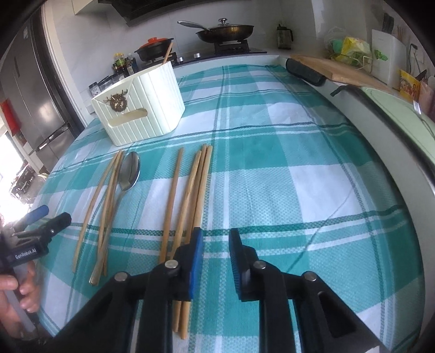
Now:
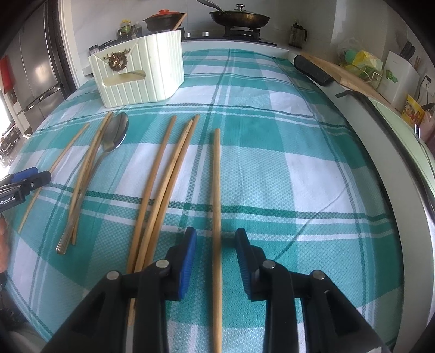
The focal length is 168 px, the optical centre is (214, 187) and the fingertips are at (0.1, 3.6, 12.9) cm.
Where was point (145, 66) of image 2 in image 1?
[145, 104]
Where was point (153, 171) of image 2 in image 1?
[169, 204]
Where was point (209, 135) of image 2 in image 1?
[216, 162]
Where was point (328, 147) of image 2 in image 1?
[331, 150]
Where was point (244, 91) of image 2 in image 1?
[243, 110]
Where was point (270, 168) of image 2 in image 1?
[276, 185]
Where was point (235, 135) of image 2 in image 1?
[240, 159]
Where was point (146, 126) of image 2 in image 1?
[157, 162]
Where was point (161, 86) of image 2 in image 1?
[163, 120]
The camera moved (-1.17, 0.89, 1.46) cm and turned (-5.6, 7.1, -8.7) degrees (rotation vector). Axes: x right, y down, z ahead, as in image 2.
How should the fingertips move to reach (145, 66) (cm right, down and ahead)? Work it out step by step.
Same point in image 1: (145, 104)
Lens distortion: too large to triangulate
Depth ≈ 19.5 cm
Right of the camera ≈ -10.8 cm
Down from the camera ≈ -19.0 cm
Offset = (right, down, depth) − fingertips = (-10.8, -19.0, 19.5) − (0.1, 3.6, 12.9) = (-10.9, -22.6, 6.6) cm
Is that point where the fingertips would close? no
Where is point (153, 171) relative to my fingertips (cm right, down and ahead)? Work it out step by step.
Same point in image 1: (169, 204)
Lens distortion: small
With the camera's turn undone = (169, 204) rotated by (5.6, -7.1, 8.7) degrees = (145, 179)
Shift in x = 145 − 153 = -8 px, too small to triangulate
Depth ≈ 16.2 cm
Right of the camera ≈ -6.3 cm
Down from the camera ≈ -1.7 cm
Offset = (right, down, depth) − fingertips = (-6.3, -1.7, 16.2) − (0.1, 3.6, 12.9) = (-6.4, -5.3, 3.3) cm
Is that point where the fingertips would close? no
